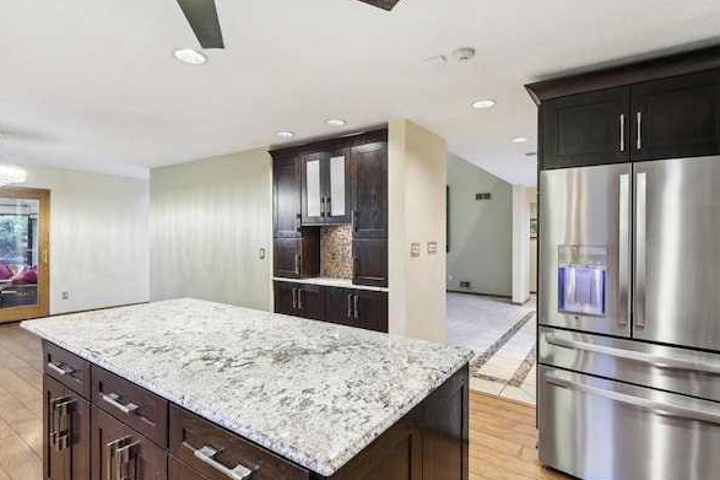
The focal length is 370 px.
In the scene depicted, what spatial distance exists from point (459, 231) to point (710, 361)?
277 inches

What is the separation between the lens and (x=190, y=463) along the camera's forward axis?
3.77 ft

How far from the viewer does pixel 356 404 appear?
1.07 meters

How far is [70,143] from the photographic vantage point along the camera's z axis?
4281mm

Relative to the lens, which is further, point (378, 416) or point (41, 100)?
point (41, 100)

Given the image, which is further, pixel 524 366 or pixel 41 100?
pixel 524 366

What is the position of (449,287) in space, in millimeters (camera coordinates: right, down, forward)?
(2183, 1159, 8913)

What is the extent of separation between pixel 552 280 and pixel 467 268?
6549mm

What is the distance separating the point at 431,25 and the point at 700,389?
7.38 ft

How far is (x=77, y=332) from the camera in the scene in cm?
184

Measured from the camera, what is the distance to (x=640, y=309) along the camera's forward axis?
6.39ft

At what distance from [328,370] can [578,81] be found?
2134 millimetres

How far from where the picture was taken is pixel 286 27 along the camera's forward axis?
6.04 feet

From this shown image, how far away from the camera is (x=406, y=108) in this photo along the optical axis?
3.02 metres

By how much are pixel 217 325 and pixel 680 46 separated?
2.88 metres

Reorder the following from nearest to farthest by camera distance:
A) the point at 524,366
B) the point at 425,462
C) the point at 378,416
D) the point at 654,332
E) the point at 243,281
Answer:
1. the point at 378,416
2. the point at 425,462
3. the point at 654,332
4. the point at 524,366
5. the point at 243,281

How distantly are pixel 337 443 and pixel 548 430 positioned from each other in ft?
6.33

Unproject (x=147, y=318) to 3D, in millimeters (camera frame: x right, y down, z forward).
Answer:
(-1187, 440, 2106)

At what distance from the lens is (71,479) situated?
176 cm

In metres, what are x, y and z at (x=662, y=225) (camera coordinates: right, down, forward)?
(1.59, -0.08, 1.89)

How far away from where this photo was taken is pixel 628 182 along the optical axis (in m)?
1.97

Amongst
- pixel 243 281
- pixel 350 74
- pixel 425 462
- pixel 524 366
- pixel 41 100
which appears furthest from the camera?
pixel 243 281
